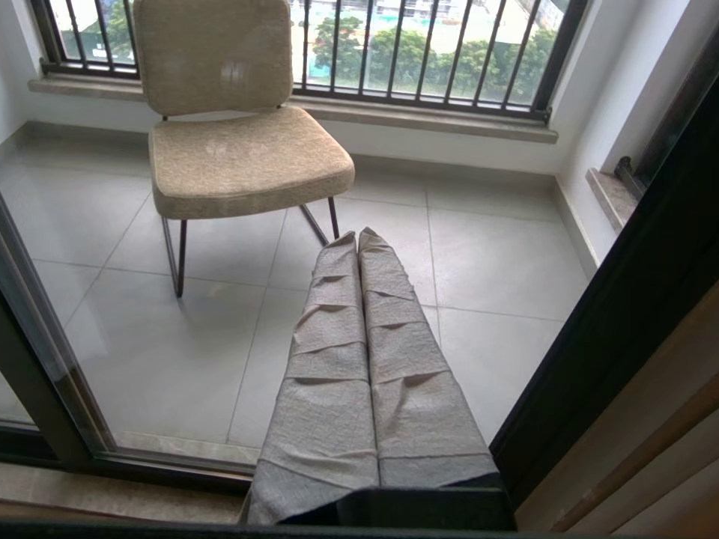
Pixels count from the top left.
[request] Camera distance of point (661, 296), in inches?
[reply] 26.3 in.
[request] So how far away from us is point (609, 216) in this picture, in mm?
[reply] 1721 mm.
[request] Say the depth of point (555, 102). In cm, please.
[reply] 209.4 cm.
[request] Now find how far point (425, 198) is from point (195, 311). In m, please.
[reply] 1.084 m.
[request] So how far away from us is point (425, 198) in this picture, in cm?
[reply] 208.6 cm.
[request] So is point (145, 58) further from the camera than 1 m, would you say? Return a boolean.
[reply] True
